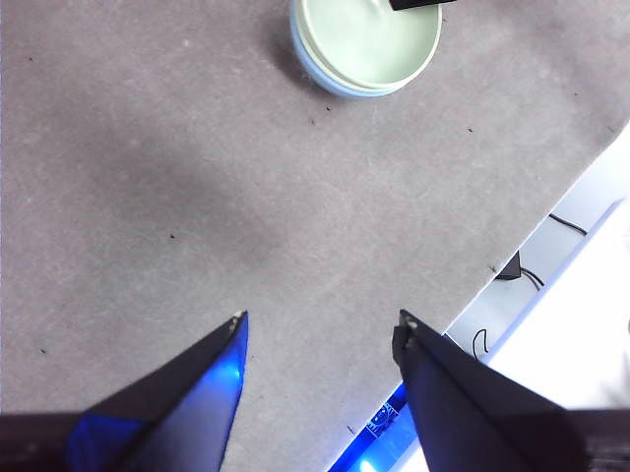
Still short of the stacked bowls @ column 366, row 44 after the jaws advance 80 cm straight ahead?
No.
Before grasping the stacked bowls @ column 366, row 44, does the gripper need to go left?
No.
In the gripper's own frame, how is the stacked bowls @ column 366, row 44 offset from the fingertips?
Right by 4.4 cm, then up by 9.5 cm, then forward by 37.6 cm.
